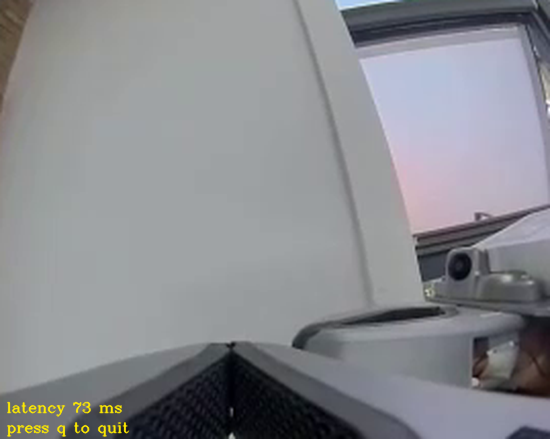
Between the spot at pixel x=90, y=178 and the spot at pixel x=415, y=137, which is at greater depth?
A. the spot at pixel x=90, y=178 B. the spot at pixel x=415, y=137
B

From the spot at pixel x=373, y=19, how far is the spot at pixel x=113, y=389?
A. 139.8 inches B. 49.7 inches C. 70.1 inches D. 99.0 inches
B

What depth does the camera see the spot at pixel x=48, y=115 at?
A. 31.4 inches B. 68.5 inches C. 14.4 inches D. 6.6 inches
A

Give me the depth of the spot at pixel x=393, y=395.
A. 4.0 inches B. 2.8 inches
B

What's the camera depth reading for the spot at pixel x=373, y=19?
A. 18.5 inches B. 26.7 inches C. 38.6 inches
C

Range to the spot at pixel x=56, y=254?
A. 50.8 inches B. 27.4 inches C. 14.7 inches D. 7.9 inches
B

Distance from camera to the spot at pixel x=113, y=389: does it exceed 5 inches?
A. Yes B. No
B

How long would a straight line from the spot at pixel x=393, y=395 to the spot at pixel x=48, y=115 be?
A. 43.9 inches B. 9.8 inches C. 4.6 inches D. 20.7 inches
A

